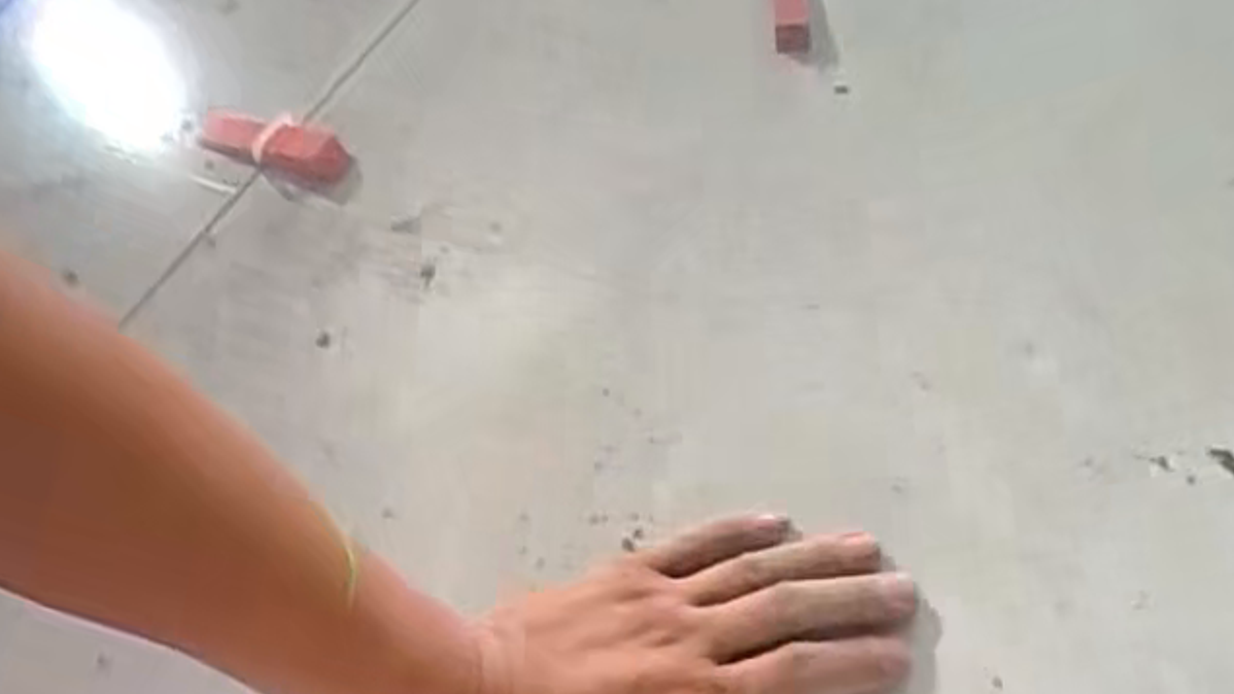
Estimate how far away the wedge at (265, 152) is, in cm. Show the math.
Edges: (197, 126), (351, 166)
Actual span ≈ 8.0 cm
Apparent span = √((351 − 197)² + (166 − 126)²) = 159 px
Focal length ≈ 1250 px
Distance = focal length × actual span ÷ apparent span = 1250 × 8.0 ÷ 159 = 62.9 cm
